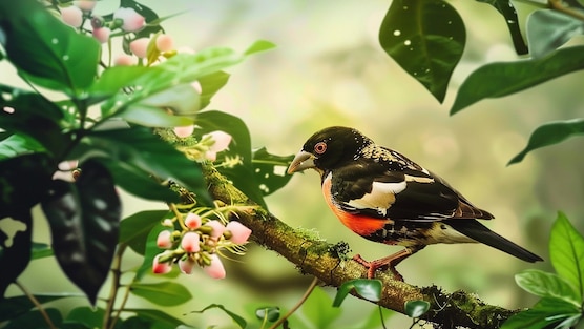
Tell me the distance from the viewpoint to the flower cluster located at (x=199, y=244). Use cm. 66.0 centimetres
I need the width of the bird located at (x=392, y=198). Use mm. 82 millimetres
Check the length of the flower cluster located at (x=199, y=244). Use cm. 6.7 centimetres
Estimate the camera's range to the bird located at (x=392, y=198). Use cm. 70.3 centimetres
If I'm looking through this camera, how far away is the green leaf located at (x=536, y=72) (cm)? 61.8 centimetres
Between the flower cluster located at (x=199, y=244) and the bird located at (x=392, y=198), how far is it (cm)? 14.2 centimetres
